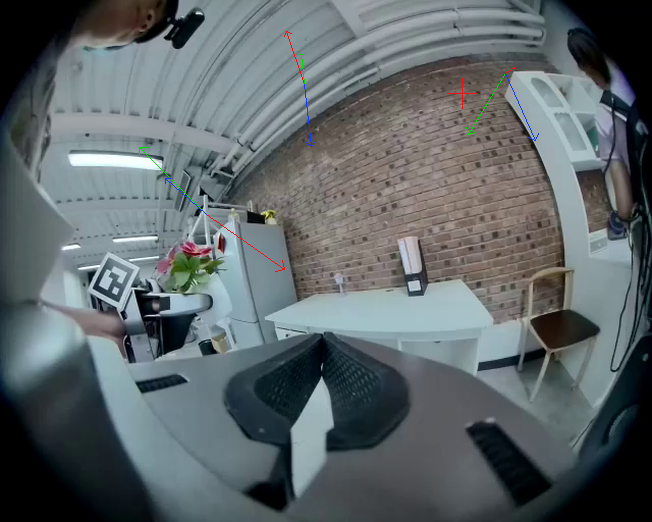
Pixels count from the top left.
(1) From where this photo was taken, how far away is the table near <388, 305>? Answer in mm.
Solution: 781 millimeters from the camera.
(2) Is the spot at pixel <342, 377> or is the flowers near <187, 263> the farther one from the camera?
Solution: The farther one is the flowers near <187, 263>.
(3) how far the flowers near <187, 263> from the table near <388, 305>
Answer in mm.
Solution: 843 millimeters or so.
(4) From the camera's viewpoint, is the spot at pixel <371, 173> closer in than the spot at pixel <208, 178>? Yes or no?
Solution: Yes
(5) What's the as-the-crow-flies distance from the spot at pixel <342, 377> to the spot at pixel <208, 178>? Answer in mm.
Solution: About 2912 millimeters.
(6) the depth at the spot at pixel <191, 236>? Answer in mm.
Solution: It's roughly 1988 millimeters from the lens.
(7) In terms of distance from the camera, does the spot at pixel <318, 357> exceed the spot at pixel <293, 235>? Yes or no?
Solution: No
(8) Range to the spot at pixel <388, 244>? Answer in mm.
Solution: Close to 1089 millimeters.
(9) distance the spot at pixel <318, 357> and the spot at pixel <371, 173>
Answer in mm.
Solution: Estimated: 1293 millimeters.
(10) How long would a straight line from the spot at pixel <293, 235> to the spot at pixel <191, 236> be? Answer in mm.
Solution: They're about 1870 millimeters apart.
